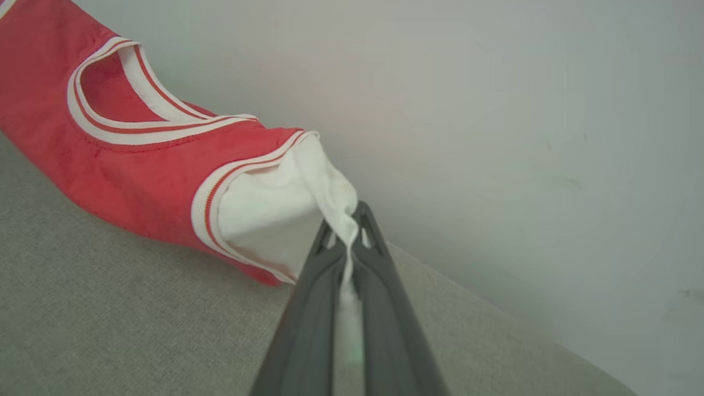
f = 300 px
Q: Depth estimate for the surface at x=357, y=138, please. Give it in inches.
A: 16.4 inches
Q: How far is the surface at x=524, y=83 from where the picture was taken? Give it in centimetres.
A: 29.8 centimetres
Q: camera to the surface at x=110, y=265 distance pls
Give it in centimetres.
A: 21.7 centimetres
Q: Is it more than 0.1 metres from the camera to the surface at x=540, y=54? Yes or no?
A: yes
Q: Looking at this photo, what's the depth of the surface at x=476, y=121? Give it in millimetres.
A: 339 millimetres
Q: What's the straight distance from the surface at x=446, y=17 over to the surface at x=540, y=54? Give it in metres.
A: 0.096 metres
